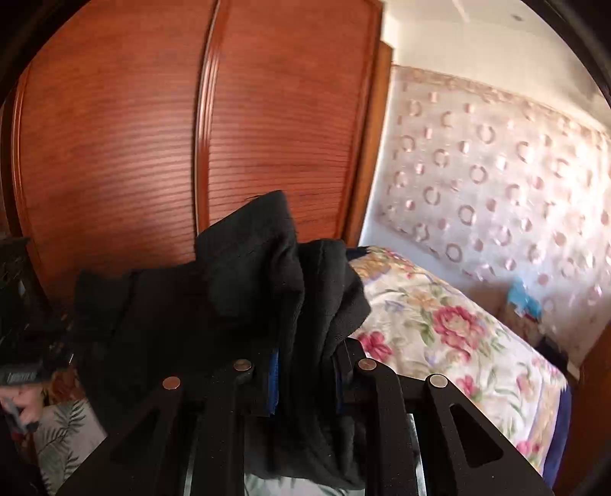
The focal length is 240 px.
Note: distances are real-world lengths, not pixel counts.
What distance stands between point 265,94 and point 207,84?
0.695 ft

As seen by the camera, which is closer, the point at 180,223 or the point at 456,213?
the point at 180,223

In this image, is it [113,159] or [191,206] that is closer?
[113,159]

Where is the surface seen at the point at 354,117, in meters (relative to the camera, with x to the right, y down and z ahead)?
(0.256, -0.714, 1.008)

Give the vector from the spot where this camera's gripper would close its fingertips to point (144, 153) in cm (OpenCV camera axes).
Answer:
(-49.1, -38.0, 44.5)

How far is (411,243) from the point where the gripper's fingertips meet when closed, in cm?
194.2

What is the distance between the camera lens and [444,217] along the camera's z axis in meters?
1.577

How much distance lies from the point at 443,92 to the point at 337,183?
1.280m

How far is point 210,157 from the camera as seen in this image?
0.703 meters

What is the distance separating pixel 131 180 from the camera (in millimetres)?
586

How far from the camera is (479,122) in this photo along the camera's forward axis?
3.765 ft

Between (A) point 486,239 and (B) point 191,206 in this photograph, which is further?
(A) point 486,239

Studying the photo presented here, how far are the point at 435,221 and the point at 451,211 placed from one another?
0.158m

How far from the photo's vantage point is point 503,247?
1.260 metres

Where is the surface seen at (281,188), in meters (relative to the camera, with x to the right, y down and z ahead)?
(-0.086, -0.313, 0.968)

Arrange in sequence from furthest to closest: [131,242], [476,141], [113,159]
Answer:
[476,141], [131,242], [113,159]

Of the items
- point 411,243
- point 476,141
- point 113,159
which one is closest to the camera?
point 113,159

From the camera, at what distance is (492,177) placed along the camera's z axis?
121.1 centimetres

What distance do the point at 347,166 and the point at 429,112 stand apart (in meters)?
1.043

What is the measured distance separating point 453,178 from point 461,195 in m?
0.134

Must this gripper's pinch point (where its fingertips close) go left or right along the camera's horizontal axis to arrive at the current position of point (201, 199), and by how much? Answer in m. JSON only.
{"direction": "left", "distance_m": 0.350}

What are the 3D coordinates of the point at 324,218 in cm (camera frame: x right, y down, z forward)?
(11.5, -23.6, 122.9)

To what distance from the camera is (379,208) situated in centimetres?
200.8

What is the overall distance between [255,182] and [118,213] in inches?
20.27

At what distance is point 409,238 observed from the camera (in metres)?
1.850

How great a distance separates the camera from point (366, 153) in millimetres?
1192
